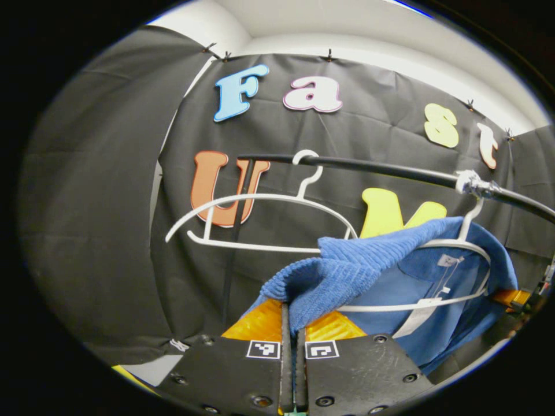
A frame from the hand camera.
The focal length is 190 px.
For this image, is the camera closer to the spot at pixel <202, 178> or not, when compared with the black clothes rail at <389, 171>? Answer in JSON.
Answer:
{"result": false}
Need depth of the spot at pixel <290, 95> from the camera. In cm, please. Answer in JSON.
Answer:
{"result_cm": 59.0}
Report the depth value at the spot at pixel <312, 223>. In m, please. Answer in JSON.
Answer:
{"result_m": 0.579}
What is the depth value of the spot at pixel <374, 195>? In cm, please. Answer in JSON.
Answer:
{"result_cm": 52.3}
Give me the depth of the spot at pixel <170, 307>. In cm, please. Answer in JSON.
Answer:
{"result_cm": 72.8}
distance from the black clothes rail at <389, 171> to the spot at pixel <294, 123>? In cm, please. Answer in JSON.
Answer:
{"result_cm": 50.5}
